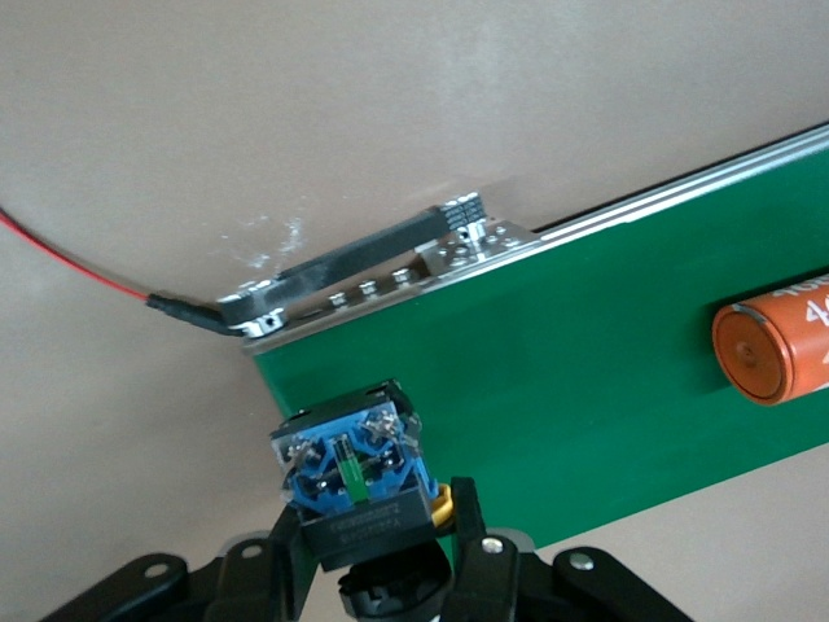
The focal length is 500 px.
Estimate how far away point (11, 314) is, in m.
0.261
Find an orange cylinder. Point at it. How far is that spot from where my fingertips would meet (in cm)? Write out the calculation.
Where the fingertips would meet: at (387, 506), depth ≈ 16.4 cm
Orange cylinder: at (770, 336), depth ≈ 19.7 cm
Forward = object depth - fingertip depth = 19.7 - 16.4 = 3.3 cm
Right of the fingertips ≈ 15.0 cm
Down from the fingertips ≈ -5.4 cm
Distance = √(forward² + right² + down²) = √(3.3² + 15.0² + (-5.4)²) = 16.3 cm
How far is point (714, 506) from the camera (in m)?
0.351
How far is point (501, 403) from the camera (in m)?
0.229
